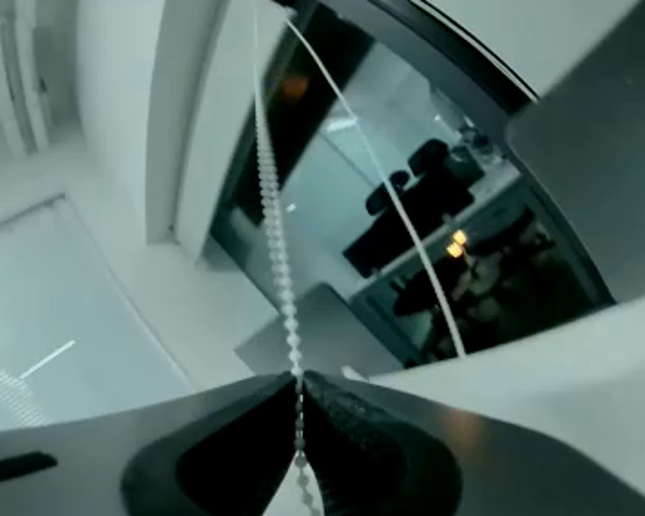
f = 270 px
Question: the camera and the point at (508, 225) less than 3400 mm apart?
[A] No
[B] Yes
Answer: [B]

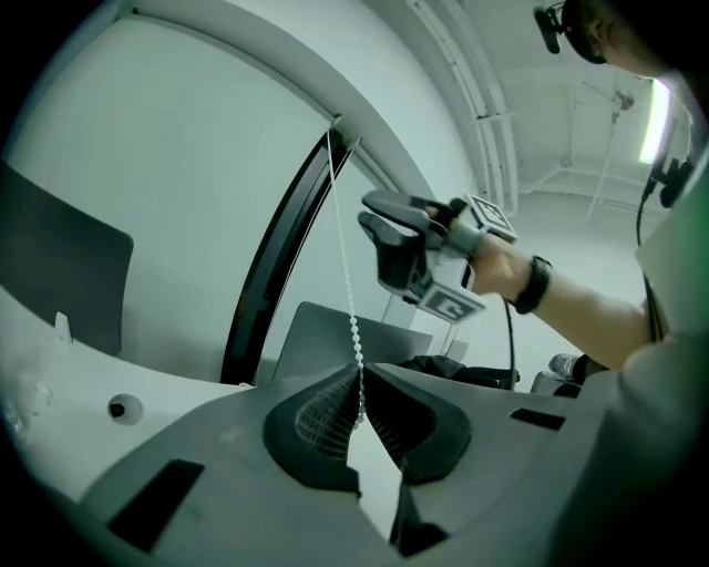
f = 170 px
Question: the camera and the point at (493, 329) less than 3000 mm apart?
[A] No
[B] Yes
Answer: [B]

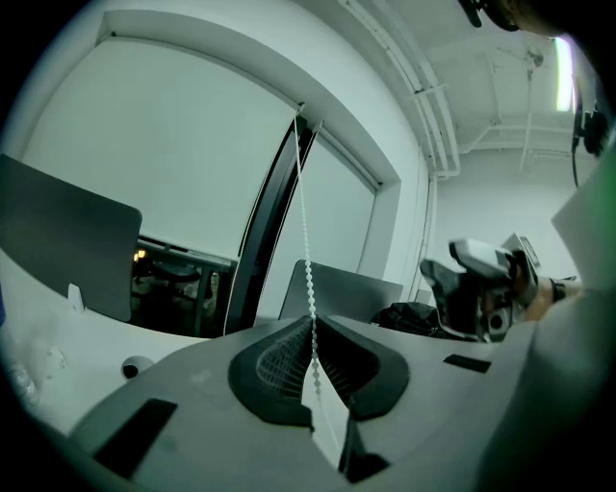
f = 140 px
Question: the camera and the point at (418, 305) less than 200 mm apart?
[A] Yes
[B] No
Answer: [B]

